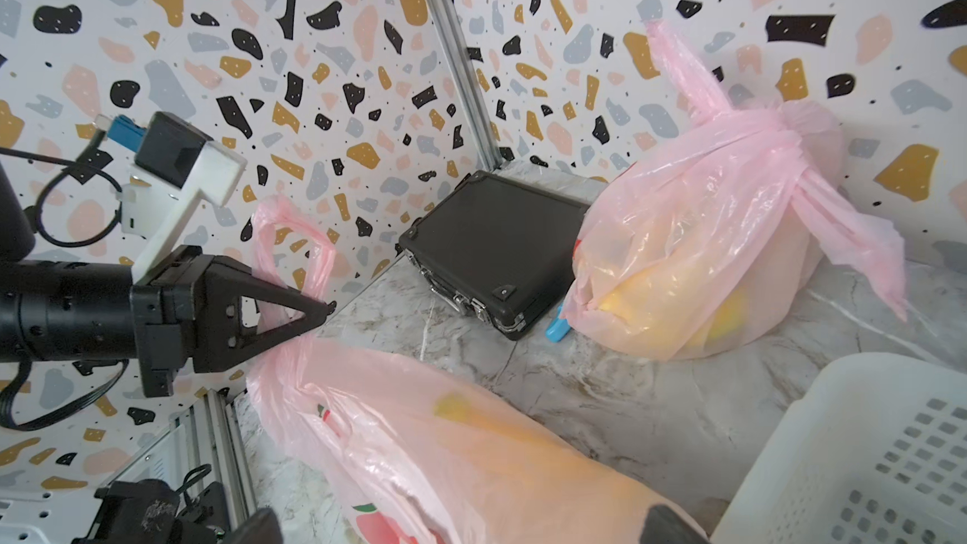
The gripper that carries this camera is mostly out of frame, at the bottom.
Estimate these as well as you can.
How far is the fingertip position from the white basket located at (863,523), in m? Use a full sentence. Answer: From the end effector fingertips to the white basket located at (863,523) it is 0.355m.
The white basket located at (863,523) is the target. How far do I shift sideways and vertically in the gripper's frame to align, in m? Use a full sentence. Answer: To line the gripper up with the white basket located at (863,523) in its own frame, it should move 0.292m right and 0.163m down.
